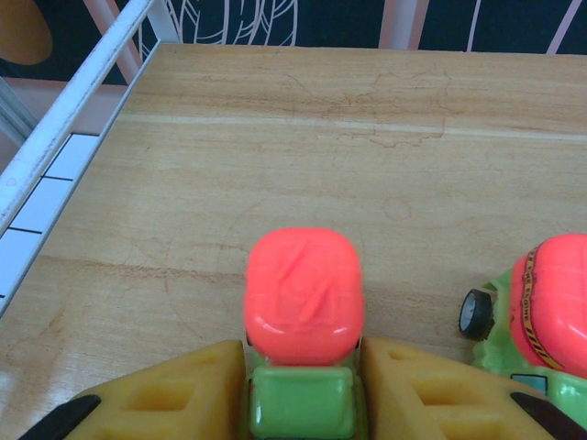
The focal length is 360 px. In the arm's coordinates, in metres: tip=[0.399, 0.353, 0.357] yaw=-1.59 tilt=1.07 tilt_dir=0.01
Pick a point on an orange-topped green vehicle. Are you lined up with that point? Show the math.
Orange-topped green vehicle: pixel (303, 321)
Going straight down, the gripper lands at: (301, 357)
Gap right in the image: about 0.002 m
Gap up in the image: about 0.000 m
Image right, in the arm's axes = (cos(yaw), sin(yaw)) = (cos(-1.59), sin(-1.59)) = (-0.019, -1.000)
Image up, in the arm's axes = (-sin(yaw), cos(yaw)) = (1.000, -0.019)
Move = gap right * image right + gap up * image up = 0.002 * (-0.019, -1.000) + 0.000 * (1.000, -0.019) = (0.000, -0.002) m
Target = tip + move = (0.399, 0.353) + (0.000, -0.002) = (0.399, 0.351) m
Length of the move = sqrt(0.000^2 + (-0.002)^2) = 0.002 m
Lined up (within 0.02 m)? 0.002 < 0.02, so yes
